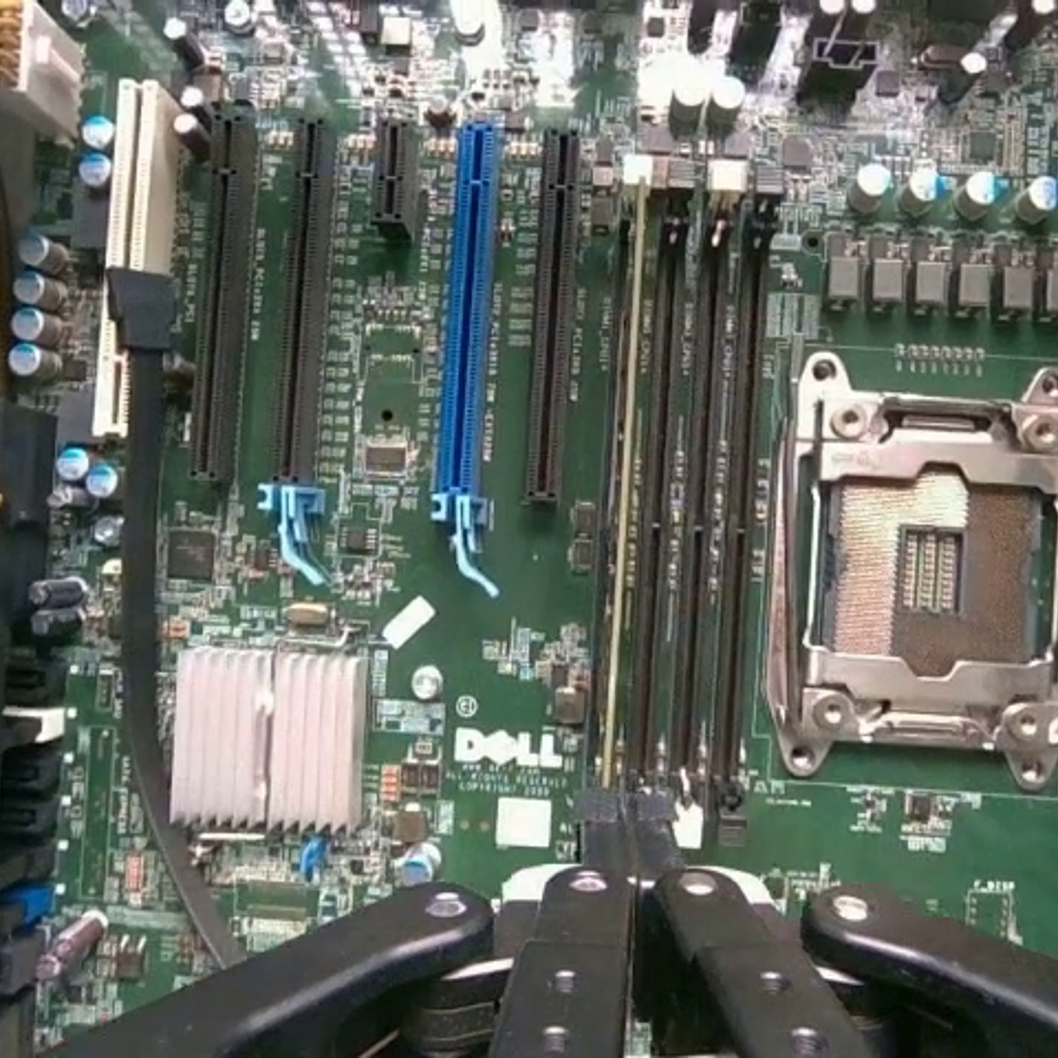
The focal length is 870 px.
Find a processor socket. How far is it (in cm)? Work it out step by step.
Pixel: (929, 541)
Edges: (924, 746), (939, 400)
Size in the image = sqrt((939 - 924)^2 + (746 - 400)^2) = 346 px
True size: about 8.3 cm
Depth = focal length * true size / size in the image = 870 * 8.3 / 346 = 20.9 cm
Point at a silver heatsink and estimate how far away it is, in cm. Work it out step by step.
Pixel: (267, 721)
Edges: (175, 734), (362, 745)
Size in the image = sqrt((362 - 175)^2 + (745 - 734)^2) = 187 px
True size: about 4.5 cm
Depth = focal length * true size / size in the image = 870 * 4.5 / 187 = 20.9 cm
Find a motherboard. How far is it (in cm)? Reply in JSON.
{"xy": [796, 527], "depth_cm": 21.1}
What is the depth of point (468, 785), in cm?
21.5
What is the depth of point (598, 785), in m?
0.211
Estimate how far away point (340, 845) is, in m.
0.215
